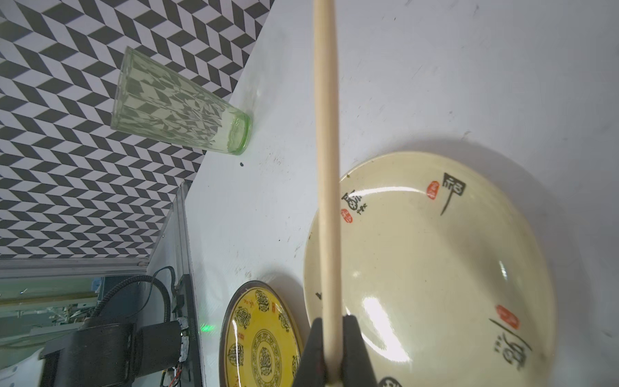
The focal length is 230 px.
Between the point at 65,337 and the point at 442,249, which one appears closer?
the point at 442,249

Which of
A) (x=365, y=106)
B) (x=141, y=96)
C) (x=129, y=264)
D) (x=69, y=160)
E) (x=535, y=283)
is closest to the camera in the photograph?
(x=535, y=283)

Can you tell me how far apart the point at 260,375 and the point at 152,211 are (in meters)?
0.492

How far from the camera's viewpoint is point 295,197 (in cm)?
24.2

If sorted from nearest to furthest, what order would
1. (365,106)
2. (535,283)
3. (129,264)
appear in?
1. (535,283)
2. (365,106)
3. (129,264)

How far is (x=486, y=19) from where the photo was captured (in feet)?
0.462

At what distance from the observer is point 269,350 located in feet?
0.716

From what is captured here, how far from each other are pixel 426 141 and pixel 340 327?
13.0 cm

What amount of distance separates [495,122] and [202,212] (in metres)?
0.421

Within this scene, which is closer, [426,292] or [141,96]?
[426,292]

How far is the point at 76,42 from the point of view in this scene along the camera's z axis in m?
0.334

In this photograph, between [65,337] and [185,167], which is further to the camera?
[185,167]

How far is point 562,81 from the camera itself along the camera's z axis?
110 mm

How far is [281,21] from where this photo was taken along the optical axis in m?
0.332

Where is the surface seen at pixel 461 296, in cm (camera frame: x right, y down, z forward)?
(8.3, 5.2, 11.9)

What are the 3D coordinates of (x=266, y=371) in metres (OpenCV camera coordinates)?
(-0.041, 0.158, 0.218)

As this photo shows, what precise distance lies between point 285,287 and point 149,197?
46.7 cm

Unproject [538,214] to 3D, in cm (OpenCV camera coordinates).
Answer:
(11.2, 0.9, 10.6)

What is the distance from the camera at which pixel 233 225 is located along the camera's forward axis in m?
0.327

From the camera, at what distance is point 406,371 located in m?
0.132

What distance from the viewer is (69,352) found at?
0.909ft

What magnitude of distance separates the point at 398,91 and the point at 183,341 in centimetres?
41.6

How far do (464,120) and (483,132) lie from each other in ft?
0.045
